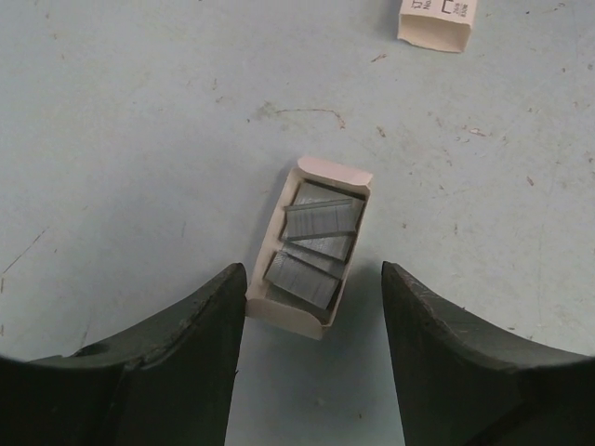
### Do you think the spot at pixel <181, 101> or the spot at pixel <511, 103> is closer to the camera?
That would be the spot at pixel <511, 103>.

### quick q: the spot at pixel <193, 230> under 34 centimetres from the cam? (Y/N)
Y

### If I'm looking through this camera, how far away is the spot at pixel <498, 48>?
I'd say 17.1 centimetres.

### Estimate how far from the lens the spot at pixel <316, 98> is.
About 17.8 centimetres from the camera.

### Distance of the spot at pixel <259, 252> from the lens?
It's roughly 15.7 centimetres from the lens.

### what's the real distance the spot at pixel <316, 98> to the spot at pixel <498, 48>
Best guess: 8.3 centimetres.

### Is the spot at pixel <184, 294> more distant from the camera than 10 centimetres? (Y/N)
Y

